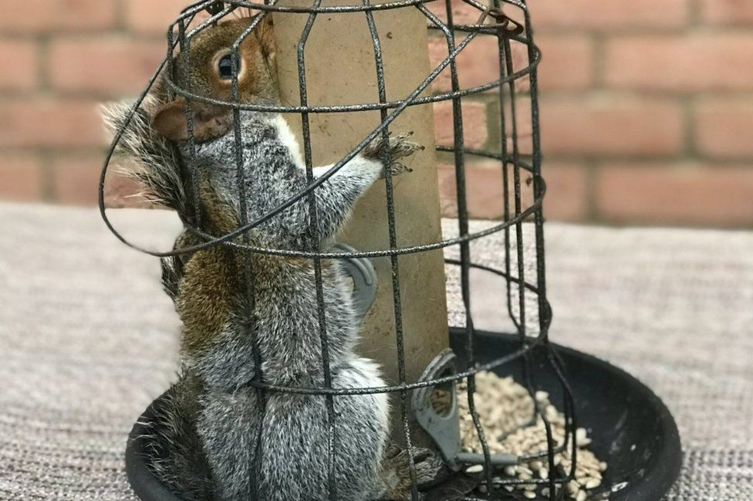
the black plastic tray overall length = 290 millimeters.
